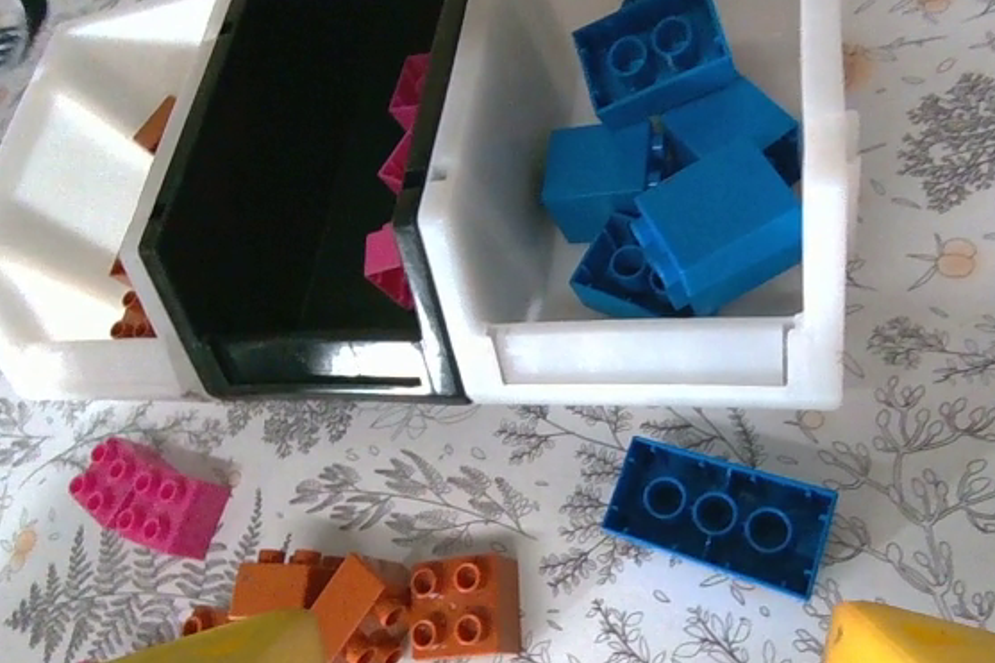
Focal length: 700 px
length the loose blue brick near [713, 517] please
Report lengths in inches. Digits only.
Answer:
2.5
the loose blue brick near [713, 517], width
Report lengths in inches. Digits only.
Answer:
1.2
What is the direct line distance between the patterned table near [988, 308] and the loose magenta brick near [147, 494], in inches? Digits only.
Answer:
12.8
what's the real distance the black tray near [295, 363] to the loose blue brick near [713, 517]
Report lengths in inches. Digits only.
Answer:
6.4
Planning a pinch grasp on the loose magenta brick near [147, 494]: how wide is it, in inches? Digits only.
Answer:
1.3
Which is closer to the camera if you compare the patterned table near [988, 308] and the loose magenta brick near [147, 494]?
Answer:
patterned table
